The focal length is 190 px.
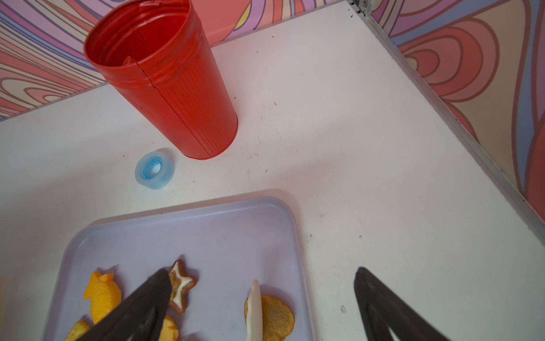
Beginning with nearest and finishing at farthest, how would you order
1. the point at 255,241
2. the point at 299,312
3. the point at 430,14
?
the point at 299,312
the point at 255,241
the point at 430,14

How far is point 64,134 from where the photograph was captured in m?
0.369

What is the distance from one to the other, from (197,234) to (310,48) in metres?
0.363

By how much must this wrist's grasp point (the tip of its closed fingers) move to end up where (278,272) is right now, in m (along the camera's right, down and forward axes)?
(0.016, 0.061, 0.127)

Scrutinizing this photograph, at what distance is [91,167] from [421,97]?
1.788 ft

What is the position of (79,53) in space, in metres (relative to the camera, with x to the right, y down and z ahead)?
(-0.373, -0.220, 0.385)

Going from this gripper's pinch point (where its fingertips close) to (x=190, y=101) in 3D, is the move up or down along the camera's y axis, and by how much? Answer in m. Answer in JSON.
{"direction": "up", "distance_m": 0.120}

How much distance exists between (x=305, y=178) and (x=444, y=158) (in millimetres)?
181

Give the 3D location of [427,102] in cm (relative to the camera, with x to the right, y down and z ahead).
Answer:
(24.5, -9.5, 28.5)

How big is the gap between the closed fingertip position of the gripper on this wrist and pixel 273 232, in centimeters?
14.7

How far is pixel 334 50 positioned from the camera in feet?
1.160

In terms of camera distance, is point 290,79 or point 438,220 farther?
point 290,79

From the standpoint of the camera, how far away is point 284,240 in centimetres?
23.5

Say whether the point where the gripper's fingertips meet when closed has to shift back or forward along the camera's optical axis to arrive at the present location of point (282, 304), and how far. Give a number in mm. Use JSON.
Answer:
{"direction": "forward", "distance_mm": 104}

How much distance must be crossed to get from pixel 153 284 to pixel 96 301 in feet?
0.770

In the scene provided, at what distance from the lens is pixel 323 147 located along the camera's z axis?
278 mm

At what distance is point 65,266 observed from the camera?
258mm

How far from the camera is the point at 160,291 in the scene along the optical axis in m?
0.081

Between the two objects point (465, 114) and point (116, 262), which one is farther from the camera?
point (465, 114)

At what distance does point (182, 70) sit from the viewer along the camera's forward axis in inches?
7.18

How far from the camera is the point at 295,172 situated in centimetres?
26.9

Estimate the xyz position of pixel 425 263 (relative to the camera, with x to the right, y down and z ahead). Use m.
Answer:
(0.175, 0.095, 0.207)

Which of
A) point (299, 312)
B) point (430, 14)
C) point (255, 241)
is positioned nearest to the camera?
point (299, 312)

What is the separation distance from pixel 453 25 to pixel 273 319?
0.442 meters

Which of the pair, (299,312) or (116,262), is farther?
(116,262)

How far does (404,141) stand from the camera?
0.869 feet

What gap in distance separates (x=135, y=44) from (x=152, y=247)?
0.778 feet
